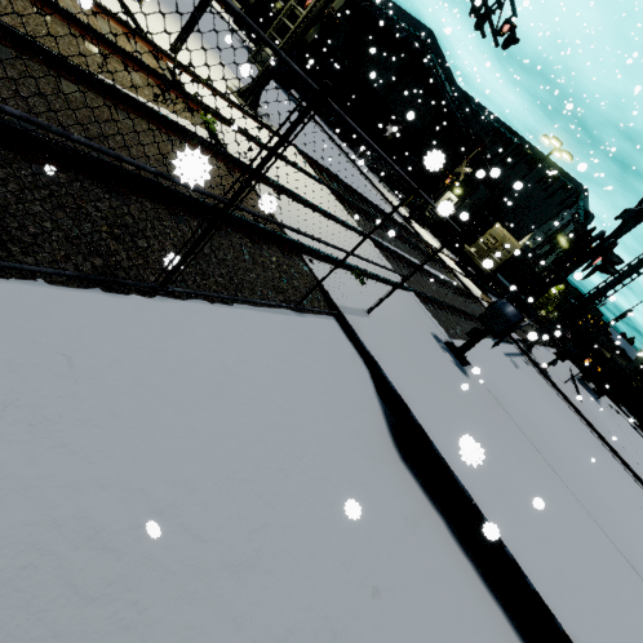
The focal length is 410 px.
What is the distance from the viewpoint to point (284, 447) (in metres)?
3.55

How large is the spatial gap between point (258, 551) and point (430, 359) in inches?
227

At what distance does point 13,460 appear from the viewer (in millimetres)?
1999

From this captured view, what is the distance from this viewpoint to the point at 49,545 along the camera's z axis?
79.0 inches

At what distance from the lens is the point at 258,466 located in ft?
10.5

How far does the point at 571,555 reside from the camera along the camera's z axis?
20.8ft

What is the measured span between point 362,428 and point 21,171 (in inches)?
169

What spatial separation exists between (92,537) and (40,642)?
42 centimetres

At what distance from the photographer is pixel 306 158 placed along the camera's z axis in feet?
46.8

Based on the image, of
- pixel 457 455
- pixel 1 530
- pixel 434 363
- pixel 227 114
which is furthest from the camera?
pixel 227 114

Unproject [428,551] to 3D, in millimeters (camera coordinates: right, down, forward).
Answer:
(1110, 2415, 4598)

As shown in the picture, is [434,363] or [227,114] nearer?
[434,363]

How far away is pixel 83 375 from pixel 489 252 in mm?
32226

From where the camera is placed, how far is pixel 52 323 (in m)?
2.55

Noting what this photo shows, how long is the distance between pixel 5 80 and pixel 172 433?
3.83 metres

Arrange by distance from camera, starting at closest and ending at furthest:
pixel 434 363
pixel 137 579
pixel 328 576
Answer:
pixel 137 579 < pixel 328 576 < pixel 434 363

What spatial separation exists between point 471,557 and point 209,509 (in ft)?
12.8

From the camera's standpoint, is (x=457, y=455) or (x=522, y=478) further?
(x=522, y=478)

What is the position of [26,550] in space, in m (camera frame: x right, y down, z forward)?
(-1.38, 1.07, 1.94)

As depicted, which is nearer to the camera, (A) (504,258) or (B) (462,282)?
(B) (462,282)

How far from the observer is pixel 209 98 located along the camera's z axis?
952 centimetres

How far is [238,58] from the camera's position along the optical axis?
77.7 feet

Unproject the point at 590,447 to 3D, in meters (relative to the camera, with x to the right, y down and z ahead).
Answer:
(10.93, 5.06, 17.80)
